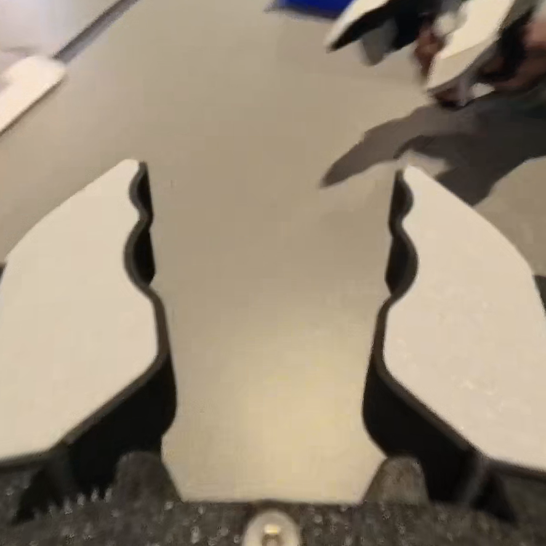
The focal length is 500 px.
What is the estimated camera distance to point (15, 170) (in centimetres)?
42.6

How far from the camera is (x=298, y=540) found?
55 millimetres

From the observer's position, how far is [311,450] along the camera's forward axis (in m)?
0.296

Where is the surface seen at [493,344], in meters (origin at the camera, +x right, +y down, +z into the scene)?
(0.034, 0.010, 0.079)

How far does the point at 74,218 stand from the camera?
100 millimetres

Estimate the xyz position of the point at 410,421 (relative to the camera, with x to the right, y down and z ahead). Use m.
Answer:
(0.019, 0.020, 0.072)

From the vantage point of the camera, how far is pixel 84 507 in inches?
2.20

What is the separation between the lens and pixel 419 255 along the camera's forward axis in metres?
0.094

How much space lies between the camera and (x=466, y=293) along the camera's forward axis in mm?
87

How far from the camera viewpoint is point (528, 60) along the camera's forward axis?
367 millimetres

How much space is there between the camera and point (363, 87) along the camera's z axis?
47.4 cm

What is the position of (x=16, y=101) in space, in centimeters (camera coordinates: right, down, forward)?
(-25.5, -17.2, 47.4)
